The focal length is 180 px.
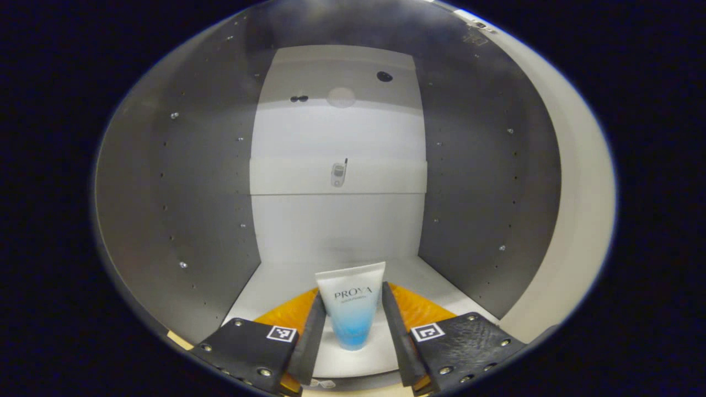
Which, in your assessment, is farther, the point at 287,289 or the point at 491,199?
the point at 287,289

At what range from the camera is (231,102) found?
0.195 metres

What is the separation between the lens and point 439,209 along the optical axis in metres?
0.341

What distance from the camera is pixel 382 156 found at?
1.223 ft

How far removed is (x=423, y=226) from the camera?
408 millimetres

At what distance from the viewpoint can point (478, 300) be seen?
0.188m

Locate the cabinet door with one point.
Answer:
(579,193)

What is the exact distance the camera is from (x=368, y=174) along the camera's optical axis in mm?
373

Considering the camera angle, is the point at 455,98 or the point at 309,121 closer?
the point at 455,98

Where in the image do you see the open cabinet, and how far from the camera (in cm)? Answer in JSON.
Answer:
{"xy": [276, 278], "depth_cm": 30.2}

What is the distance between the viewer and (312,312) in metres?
0.093

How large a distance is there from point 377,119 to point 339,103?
0.096m

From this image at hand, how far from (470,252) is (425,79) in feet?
1.465

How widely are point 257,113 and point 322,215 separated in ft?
1.000

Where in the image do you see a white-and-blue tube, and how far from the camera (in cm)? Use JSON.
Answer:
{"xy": [352, 315], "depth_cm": 11.4}

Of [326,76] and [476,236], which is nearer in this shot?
[476,236]

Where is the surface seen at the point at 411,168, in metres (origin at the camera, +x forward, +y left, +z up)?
(0.388, -0.138, 0.087)

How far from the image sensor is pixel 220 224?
0.682 feet

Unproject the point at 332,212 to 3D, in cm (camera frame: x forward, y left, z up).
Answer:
(37.0, 4.3, -2.7)

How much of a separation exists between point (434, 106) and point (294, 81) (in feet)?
1.083
